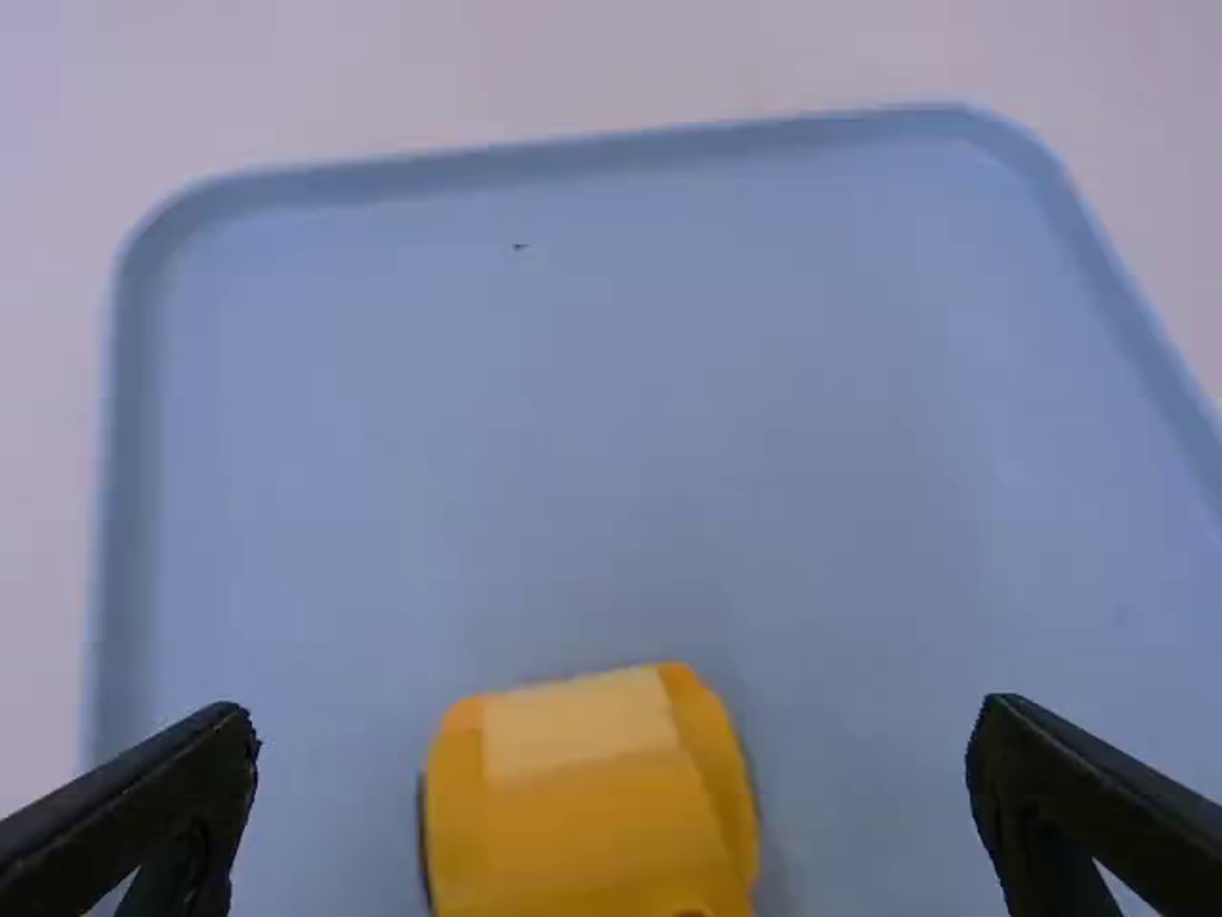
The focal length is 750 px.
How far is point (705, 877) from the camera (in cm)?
13.0
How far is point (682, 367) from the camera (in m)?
0.204
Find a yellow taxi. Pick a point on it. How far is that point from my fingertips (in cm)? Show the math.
Where the fingertips would meet: at (618, 742), depth: about 9.5 cm
Yellow taxi: at (594, 822), depth: about 12.7 cm
Ahead = object depth - fingertip depth = 12.7 - 9.5 = 3.2 cm
Right of the fingertips: about -0.4 cm
Down from the fingertips: about 2.6 cm
Straight-line distance = sqrt(ahead^2 + right^2 + down^2) = sqrt(3.2^2 + (-0.4)^2 + 2.6^2) = 4.1 cm
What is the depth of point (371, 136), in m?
0.234
